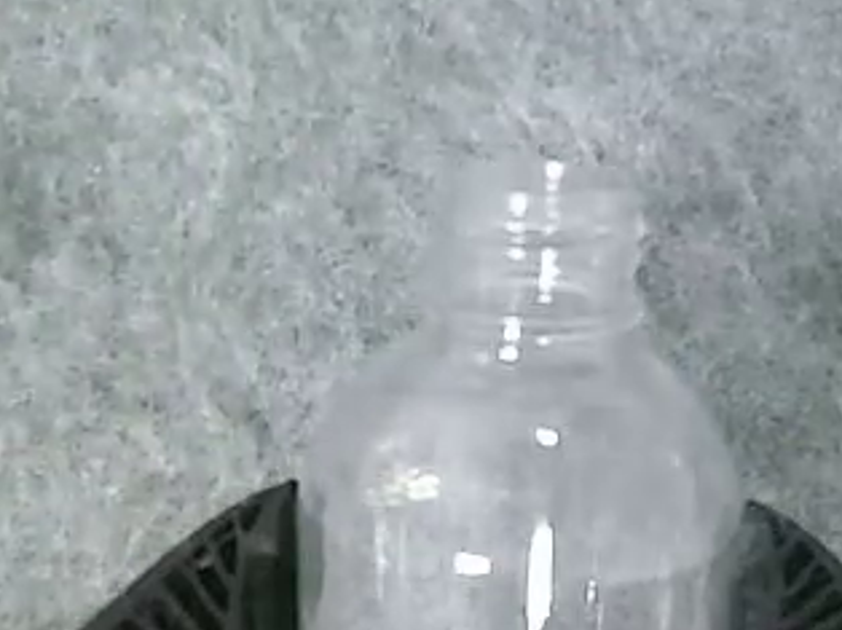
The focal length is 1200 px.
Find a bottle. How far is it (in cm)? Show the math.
Location: (524, 499)
Edges: (303, 568), (719, 576)
Size in pixels = sqrt((719 - 303)**2 + (576 - 568)**2) = 416 px
True size ~ 4.6 cm
Distance from the camera = focal length * true size / size in pixels = 1200 * 4.6 / 416 = 13.3 cm
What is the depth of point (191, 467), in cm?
17.7
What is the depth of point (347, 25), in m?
0.18
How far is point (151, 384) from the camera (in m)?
0.18
